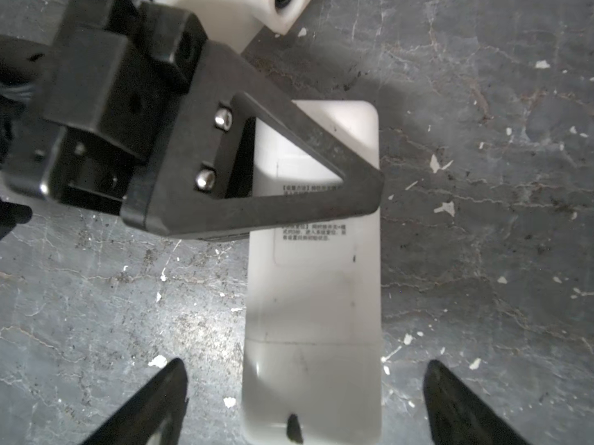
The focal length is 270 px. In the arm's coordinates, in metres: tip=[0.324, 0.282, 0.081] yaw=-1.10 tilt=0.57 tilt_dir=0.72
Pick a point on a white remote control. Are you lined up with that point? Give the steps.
White remote control: pixel (314, 300)
Going straight down, the gripper lands at: (307, 362)
Error right in the picture ≈ 0.002 m
Error up in the picture ≈ 0.021 m
Picture right, in the arm's axes = (cos(yaw), sin(yaw)) = (cos(-1.10), sin(-1.10)) = (0.454, -0.891)
Picture up, in the arm's axes = (-sin(yaw), cos(yaw)) = (0.891, 0.454)
Move = error right · picture right + error up · picture up = 0.002 · (0.454, -0.891) + 0.021 · (0.891, 0.454) = (0.020, 0.008) m
New position = tip + move = (0.324, 0.282) + (0.020, 0.008) = (0.344, 0.290) m
Distance to move = √(0.020² + 0.008²) = 0.022 m
Lined up (within 0.02 m)? 0.022 ≥ 0.02, so no
